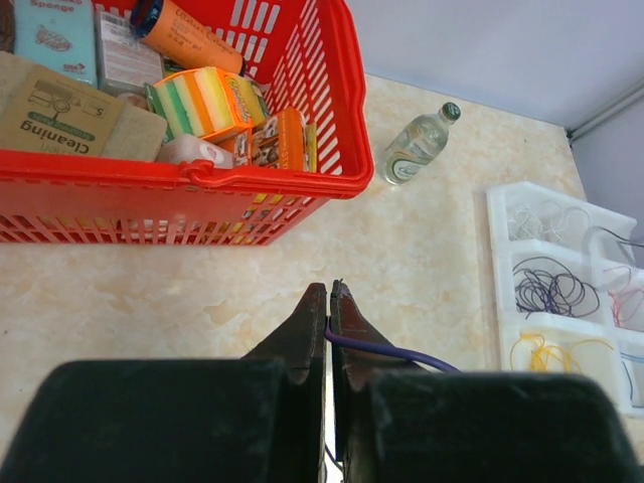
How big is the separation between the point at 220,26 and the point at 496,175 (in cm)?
56.5

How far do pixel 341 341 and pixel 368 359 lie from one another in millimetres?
11

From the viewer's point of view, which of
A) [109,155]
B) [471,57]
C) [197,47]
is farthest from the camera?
[471,57]

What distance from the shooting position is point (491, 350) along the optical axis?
62.0 cm

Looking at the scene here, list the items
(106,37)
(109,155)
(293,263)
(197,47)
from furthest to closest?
(293,263) > (197,47) > (106,37) > (109,155)

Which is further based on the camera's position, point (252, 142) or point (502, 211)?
point (502, 211)

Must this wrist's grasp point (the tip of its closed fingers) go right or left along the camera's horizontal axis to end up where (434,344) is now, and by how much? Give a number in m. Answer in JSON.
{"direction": "right", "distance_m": 0.159}

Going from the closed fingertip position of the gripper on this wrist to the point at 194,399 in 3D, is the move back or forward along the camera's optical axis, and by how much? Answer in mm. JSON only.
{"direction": "back", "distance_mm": 117}

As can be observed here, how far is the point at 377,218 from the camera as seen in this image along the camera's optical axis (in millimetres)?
630

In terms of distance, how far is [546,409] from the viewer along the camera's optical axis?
0.031 metres

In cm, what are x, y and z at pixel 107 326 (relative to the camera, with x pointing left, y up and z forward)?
(24.8, -9.5, 43.9)

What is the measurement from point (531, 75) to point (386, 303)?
0.577 meters

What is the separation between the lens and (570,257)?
2.139 ft

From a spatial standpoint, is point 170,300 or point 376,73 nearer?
point 170,300

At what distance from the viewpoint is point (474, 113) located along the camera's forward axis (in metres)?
0.821

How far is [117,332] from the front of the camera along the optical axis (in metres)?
0.440

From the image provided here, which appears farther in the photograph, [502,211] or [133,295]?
[502,211]

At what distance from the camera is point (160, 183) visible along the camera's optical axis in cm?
28.7

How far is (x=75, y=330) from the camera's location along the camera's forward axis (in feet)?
1.398

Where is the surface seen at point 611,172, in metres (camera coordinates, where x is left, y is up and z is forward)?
(-0.650, 0.159, 0.889)

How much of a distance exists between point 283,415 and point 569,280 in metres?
0.787

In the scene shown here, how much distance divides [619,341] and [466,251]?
0.276 m

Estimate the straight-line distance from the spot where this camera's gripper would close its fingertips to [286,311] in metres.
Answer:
0.384

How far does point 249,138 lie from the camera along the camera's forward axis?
46.3 cm

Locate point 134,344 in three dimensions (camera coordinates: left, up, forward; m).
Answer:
(0.219, -0.116, 0.442)

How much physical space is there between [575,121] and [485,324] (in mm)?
621

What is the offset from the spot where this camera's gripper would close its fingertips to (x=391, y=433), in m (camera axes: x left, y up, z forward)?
(-0.004, 0.004, -0.118)
